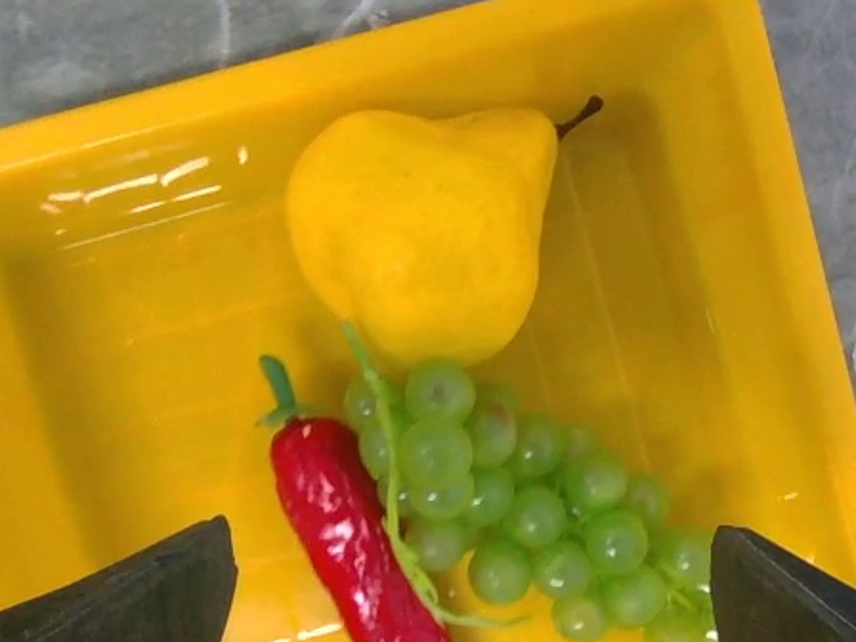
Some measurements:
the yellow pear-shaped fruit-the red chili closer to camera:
yellow pear-shaped fruit
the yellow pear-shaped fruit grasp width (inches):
2.6
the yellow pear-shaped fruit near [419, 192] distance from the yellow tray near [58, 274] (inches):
5.3
